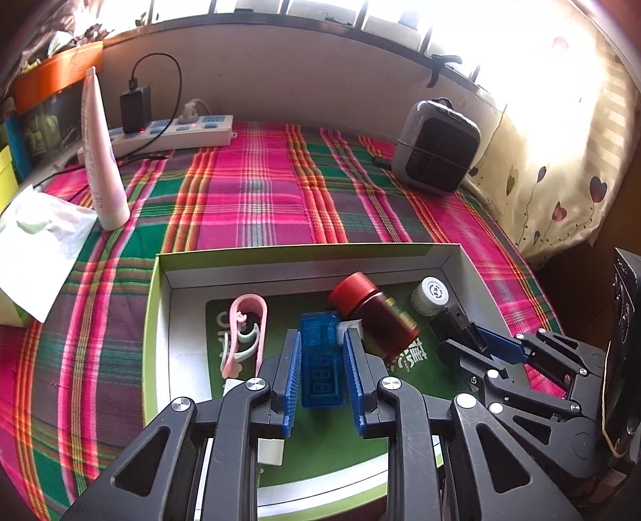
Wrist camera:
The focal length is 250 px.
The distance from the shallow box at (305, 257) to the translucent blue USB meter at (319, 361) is 6.8cm.
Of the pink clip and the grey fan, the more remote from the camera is the grey fan.
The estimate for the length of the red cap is 2.7cm.
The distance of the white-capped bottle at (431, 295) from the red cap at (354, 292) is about 6.9cm.
